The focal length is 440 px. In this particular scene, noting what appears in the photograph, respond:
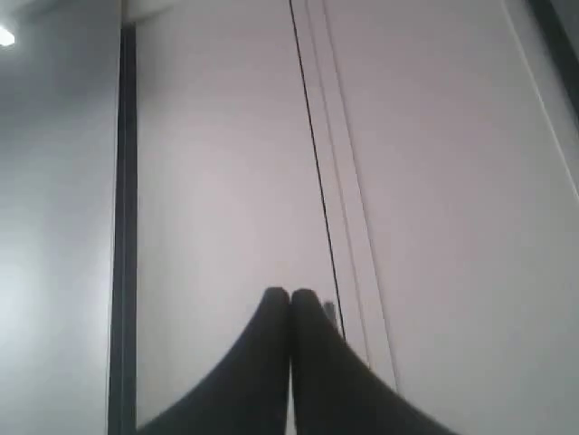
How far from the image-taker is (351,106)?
757 millimetres

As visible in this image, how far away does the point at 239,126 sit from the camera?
83.5cm

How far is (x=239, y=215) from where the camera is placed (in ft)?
2.551

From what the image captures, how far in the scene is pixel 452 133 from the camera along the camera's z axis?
681mm

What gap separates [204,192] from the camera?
82.1 cm

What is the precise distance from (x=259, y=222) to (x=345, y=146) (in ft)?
0.634

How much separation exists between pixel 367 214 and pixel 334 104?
0.672ft

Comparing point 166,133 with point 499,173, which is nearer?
point 499,173

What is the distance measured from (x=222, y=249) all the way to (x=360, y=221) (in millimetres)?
246

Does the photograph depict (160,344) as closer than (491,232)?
No

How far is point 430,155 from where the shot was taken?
683 mm

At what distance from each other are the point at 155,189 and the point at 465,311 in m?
0.585

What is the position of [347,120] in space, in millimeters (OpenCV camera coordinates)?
(100, -129, 750)

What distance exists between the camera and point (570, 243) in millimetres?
584

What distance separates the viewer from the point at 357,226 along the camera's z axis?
0.691m

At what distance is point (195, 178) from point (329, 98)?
0.288 metres

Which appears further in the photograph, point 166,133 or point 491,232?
point 166,133

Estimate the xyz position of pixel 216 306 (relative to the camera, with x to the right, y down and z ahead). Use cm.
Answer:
(-11.9, 18.1, 74.2)

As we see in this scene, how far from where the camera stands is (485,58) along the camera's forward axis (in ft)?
2.295

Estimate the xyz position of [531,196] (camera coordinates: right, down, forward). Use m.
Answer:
(0.333, -0.002, 0.616)

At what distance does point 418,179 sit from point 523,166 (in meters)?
0.141
